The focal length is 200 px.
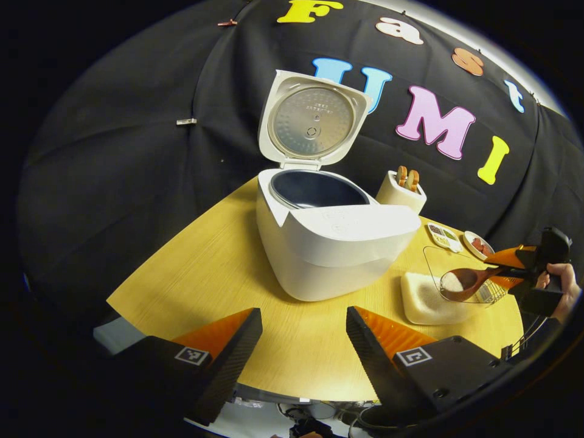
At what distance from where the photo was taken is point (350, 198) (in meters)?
0.436

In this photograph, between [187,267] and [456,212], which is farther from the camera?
[456,212]

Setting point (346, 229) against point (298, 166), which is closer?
point (346, 229)

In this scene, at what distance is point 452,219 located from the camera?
0.739 meters

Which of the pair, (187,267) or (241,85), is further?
(241,85)

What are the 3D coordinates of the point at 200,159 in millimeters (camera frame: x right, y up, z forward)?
(-431, 319, 803)

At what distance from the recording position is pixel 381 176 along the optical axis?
0.754m

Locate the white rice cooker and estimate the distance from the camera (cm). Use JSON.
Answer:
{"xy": [331, 243], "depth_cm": 20.8}

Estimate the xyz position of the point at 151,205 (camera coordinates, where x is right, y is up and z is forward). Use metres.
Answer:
(-0.599, 0.069, 0.668)

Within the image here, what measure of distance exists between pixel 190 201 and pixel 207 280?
699 millimetres

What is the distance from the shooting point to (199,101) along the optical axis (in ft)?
2.147

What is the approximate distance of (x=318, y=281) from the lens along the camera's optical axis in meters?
0.257

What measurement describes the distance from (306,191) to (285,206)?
0.181m

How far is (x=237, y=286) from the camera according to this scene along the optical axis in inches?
12.68

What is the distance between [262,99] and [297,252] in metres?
0.771

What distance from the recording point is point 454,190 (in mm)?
670

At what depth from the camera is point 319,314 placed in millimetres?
299

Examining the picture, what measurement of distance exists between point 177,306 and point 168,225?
2.222 ft

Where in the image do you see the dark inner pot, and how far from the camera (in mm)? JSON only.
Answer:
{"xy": [316, 189], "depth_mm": 481}
